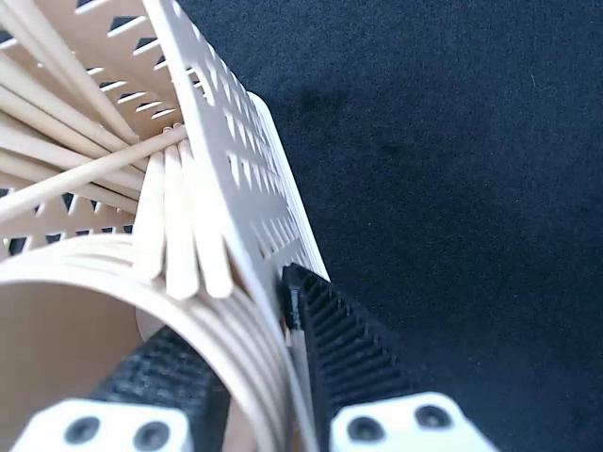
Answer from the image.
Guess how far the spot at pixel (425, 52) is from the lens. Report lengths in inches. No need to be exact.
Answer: 8
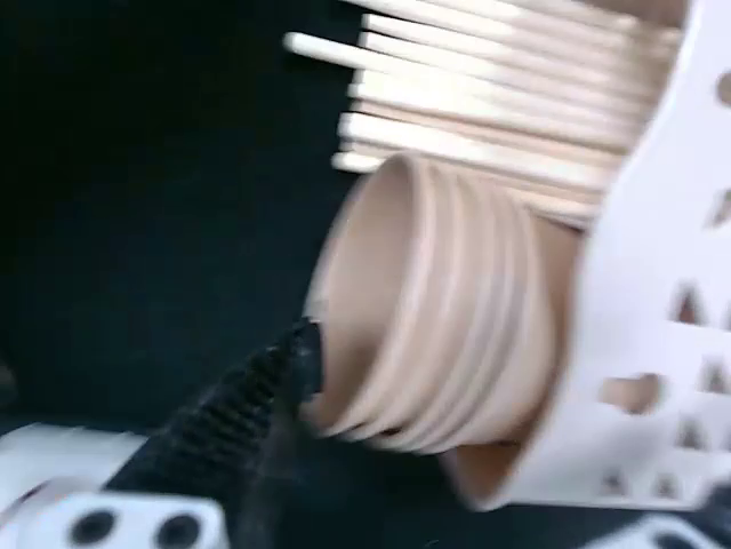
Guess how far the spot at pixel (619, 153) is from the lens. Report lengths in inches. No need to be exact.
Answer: 7
